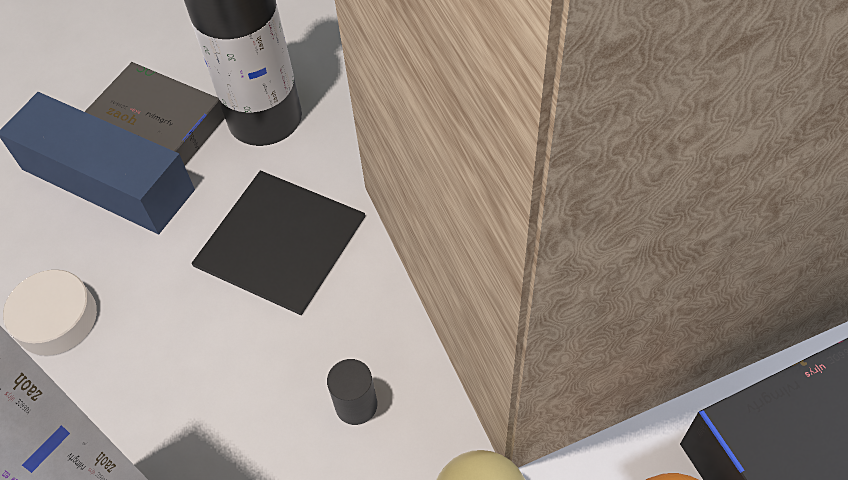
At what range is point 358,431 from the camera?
0.576m

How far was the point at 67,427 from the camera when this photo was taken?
390 millimetres

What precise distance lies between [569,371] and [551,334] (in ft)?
0.186

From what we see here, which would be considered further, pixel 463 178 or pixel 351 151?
pixel 351 151

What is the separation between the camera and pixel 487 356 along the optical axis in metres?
0.481

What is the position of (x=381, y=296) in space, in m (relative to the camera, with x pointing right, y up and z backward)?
(-0.030, -0.039, -0.628)

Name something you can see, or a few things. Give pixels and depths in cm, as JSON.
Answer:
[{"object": "tile", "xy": [279, 241], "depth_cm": 65.0}]

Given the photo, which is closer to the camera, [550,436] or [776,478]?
[776,478]

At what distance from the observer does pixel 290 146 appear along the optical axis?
703 mm

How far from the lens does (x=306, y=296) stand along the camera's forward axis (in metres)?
0.625

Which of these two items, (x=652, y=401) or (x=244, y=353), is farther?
(x=244, y=353)

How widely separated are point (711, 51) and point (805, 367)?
310 mm

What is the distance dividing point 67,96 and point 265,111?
0.189 metres

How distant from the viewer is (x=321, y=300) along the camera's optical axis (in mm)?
628

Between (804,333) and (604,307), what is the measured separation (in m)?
0.240

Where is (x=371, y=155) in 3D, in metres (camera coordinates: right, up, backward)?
(-0.035, 0.056, -0.598)

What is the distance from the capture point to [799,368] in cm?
52.7

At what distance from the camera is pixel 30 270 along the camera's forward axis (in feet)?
2.137
